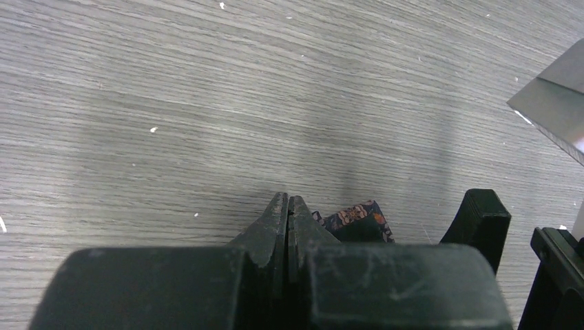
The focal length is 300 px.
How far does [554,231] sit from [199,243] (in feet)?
0.482

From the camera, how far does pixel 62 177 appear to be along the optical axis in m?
0.127

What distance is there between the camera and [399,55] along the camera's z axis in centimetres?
19.0

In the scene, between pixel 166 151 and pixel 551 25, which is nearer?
pixel 166 151

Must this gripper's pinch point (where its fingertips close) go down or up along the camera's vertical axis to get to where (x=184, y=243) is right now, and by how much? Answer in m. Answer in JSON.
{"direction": "down", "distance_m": 0.019}

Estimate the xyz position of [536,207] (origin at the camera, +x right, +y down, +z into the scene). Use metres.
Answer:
(0.195, 0.032, 0.234)

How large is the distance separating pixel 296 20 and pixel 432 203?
0.472 feet

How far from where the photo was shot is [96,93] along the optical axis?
0.432 ft

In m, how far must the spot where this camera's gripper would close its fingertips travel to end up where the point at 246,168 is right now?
0.028

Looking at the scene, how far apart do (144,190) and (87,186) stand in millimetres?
23

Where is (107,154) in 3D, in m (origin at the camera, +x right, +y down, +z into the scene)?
(-0.083, -0.006, 0.133)

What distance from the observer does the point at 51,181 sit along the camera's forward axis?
0.126 m

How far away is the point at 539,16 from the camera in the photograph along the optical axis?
9.41 inches

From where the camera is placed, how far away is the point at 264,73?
159 millimetres

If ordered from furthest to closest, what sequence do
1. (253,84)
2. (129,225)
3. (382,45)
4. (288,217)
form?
(382,45) > (253,84) > (129,225) > (288,217)

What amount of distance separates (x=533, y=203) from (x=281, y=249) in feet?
0.808

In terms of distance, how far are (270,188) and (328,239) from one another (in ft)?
0.250

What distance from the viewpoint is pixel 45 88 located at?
0.125 meters

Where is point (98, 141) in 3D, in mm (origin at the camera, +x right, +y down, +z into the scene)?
(-86, -12, 132)

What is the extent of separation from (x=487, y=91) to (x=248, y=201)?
0.193 meters

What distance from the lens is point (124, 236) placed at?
13.5 centimetres

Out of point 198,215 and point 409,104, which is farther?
point 409,104

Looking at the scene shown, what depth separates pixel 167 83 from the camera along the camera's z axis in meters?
0.142

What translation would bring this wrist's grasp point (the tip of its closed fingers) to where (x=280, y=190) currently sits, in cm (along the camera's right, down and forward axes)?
(-0.3, -0.5, 1.2)

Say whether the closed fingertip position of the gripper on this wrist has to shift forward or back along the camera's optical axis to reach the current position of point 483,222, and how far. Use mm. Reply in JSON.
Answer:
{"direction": "back", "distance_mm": 37}

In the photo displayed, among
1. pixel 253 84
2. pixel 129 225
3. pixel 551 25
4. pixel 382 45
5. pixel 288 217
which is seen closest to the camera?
pixel 288 217

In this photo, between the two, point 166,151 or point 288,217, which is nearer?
point 288,217
